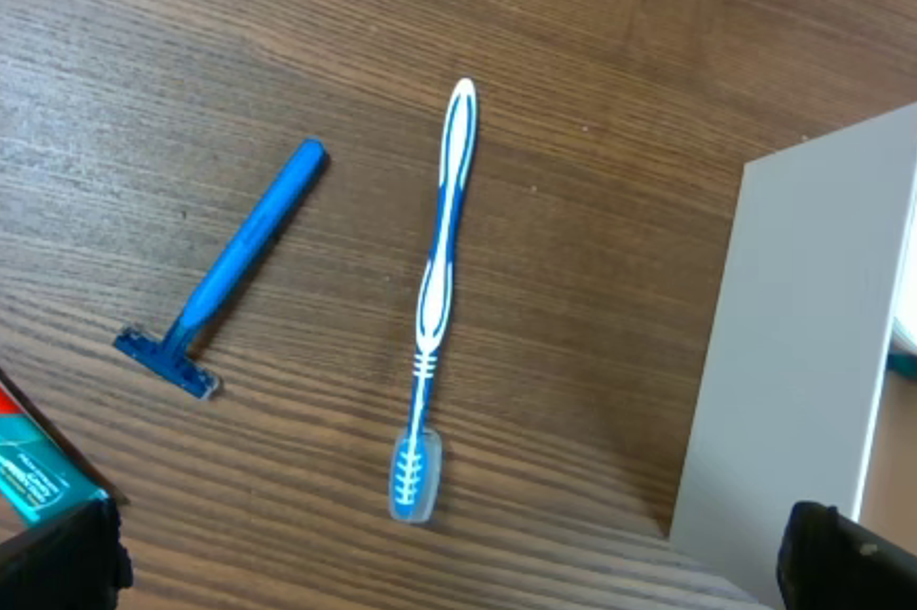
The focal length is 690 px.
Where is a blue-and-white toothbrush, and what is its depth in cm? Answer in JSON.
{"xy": [415, 473], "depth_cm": 27.2}
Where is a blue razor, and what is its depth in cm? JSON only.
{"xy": [161, 353], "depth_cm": 26.3}
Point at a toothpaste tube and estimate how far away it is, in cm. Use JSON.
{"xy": [20, 459], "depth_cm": 25.2}
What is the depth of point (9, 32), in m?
0.27
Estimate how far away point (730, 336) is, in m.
0.30
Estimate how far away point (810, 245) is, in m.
0.27
